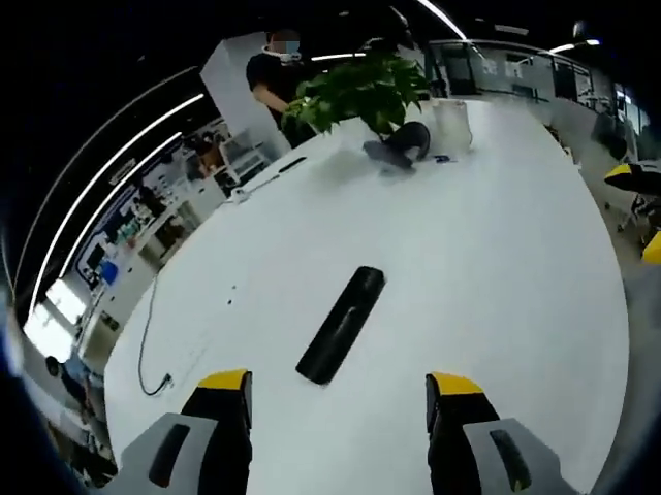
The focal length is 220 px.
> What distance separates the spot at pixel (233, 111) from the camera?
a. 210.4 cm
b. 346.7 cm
a
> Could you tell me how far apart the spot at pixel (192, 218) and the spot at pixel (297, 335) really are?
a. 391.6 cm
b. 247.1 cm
b
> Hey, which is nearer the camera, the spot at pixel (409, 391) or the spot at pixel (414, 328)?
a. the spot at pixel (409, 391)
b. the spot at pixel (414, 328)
a
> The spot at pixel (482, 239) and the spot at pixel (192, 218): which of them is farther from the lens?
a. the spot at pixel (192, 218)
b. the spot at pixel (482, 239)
a
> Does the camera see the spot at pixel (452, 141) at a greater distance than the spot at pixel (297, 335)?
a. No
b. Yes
b
